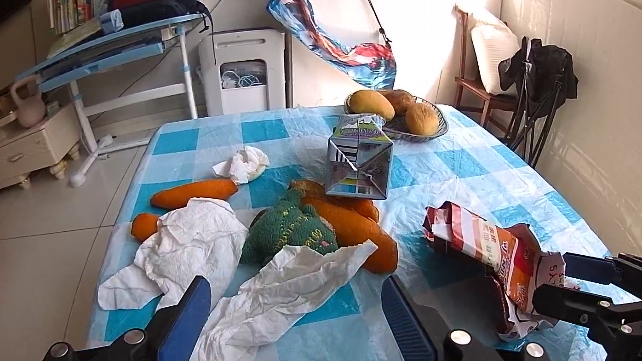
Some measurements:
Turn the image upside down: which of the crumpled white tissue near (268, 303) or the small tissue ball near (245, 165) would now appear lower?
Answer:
the small tissue ball
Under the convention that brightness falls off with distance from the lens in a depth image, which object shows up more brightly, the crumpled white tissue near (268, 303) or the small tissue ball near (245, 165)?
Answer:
the crumpled white tissue
